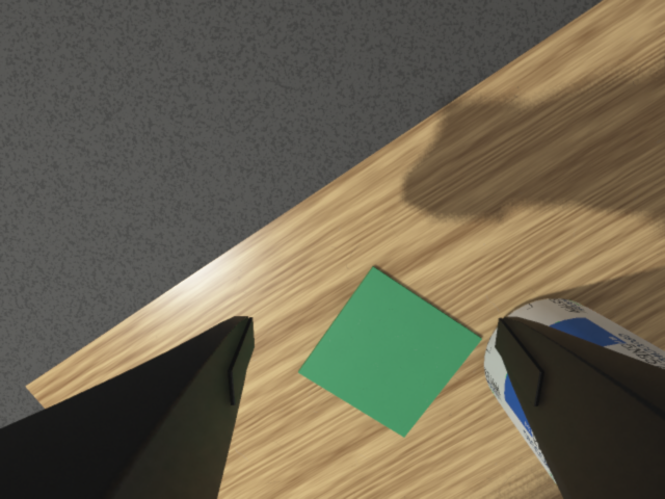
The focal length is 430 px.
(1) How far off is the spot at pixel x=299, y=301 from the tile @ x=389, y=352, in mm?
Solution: 53 millimetres
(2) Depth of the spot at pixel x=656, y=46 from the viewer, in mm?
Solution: 196 millimetres
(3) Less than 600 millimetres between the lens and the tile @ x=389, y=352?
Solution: yes
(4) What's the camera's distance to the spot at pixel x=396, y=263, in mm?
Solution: 216 millimetres
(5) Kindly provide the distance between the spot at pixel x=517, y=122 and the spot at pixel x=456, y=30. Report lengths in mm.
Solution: 50 millimetres
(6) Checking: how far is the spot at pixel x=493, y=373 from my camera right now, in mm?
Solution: 209 millimetres
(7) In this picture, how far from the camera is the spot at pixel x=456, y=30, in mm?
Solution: 195 millimetres
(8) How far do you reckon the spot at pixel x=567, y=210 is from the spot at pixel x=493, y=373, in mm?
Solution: 88 millimetres
